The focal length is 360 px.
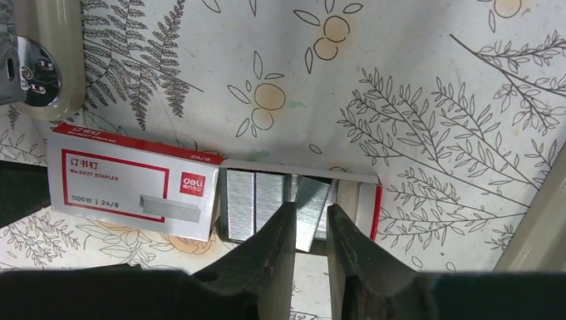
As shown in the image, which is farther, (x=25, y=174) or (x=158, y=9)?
(x=25, y=174)

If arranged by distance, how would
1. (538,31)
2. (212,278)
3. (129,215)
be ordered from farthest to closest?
(129,215) → (538,31) → (212,278)

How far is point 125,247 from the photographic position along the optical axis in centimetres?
19.5

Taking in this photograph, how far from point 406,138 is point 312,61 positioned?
0.155 feet

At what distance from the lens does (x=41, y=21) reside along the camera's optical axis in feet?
0.468

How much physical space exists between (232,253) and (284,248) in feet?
0.065

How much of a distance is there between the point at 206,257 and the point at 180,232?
0.029m

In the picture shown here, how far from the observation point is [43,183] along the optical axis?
17.0 cm

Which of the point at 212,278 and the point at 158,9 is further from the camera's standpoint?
the point at 158,9

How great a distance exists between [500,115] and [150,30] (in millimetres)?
138

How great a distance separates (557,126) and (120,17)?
17.3cm

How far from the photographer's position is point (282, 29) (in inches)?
5.29

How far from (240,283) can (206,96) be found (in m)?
0.098

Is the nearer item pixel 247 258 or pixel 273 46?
pixel 247 258

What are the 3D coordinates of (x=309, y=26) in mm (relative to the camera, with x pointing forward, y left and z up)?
(132, -10, 49)

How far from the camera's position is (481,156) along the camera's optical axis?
0.136 metres

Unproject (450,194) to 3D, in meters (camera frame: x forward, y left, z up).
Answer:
(0.145, -0.071, -0.015)

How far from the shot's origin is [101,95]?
0.162 meters

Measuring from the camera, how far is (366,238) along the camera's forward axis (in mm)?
101

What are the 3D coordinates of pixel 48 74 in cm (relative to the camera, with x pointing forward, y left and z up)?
(15.2, 9.4, 3.4)

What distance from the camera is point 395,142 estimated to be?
0.142m

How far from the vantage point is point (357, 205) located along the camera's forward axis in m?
0.147

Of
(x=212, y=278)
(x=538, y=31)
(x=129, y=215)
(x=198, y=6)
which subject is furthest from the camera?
(x=129, y=215)
